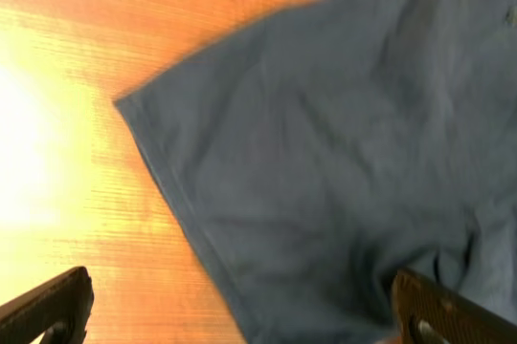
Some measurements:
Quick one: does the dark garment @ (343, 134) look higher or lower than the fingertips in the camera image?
higher

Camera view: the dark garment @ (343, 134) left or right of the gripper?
right

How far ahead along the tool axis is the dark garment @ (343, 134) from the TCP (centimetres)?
17.8

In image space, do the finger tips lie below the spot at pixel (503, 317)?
no

